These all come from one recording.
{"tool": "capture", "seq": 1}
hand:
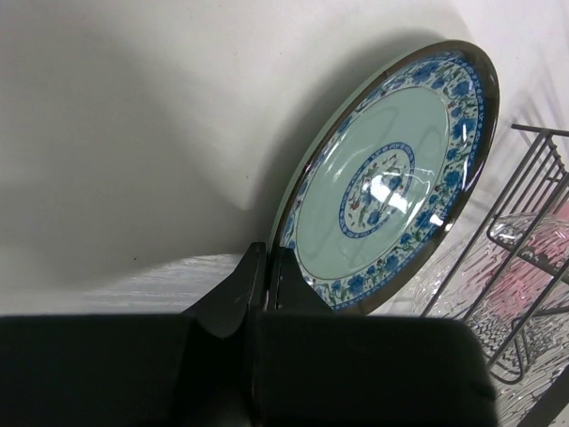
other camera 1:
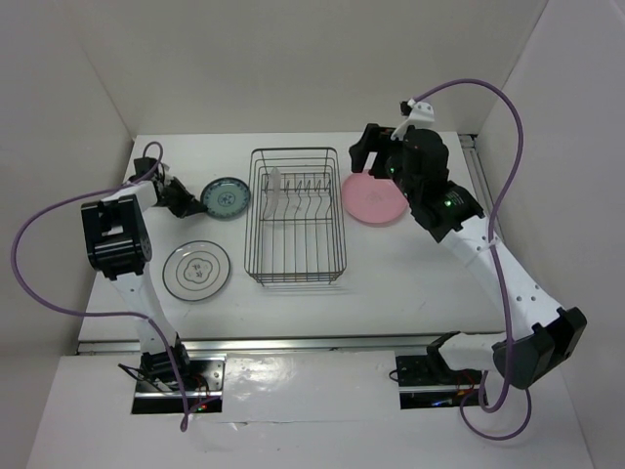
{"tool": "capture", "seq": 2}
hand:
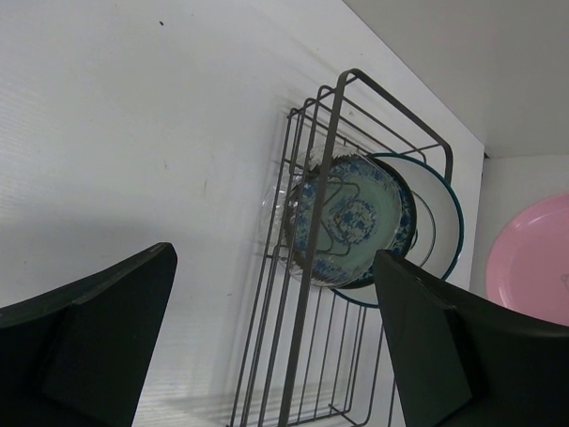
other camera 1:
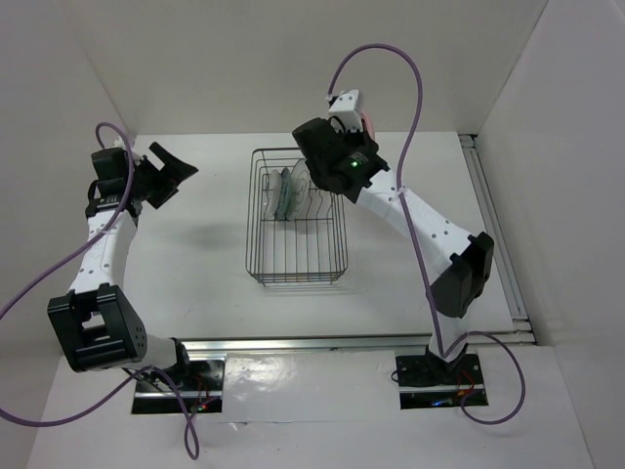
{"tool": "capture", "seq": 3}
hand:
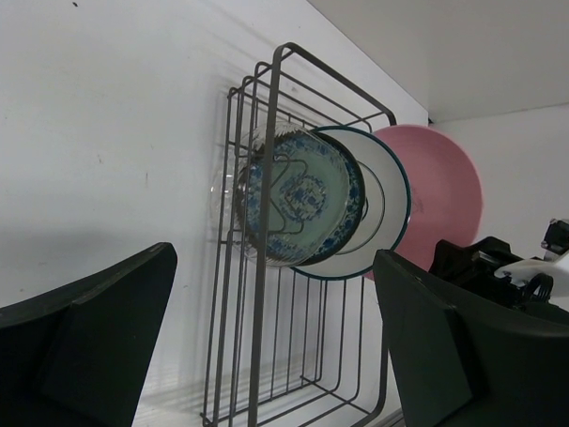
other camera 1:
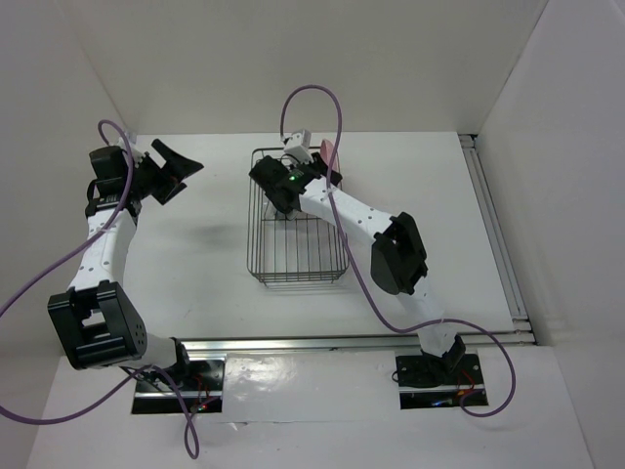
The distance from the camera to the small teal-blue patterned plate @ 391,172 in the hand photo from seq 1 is 0.183m.
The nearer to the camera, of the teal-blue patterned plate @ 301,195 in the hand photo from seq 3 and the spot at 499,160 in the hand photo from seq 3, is the teal-blue patterned plate @ 301,195 in the hand photo from seq 3.
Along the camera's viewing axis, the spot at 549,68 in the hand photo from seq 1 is 0.244m out.
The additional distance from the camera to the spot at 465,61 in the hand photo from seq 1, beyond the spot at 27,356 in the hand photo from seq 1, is 0.129m.
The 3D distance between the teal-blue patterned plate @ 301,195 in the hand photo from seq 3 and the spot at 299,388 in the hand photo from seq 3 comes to 0.288m.
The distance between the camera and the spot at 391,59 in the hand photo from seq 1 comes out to 0.145m.
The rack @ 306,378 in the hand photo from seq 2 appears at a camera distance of 0.476m.
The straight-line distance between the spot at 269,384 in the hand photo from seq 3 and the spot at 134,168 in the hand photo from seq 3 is 0.317m.
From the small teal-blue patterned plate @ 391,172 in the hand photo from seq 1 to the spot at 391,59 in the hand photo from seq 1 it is 0.056m.
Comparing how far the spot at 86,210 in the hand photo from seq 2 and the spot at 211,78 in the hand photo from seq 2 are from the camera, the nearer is the spot at 86,210 in the hand photo from seq 2.
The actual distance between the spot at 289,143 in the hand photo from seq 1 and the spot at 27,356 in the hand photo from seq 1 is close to 0.112m.
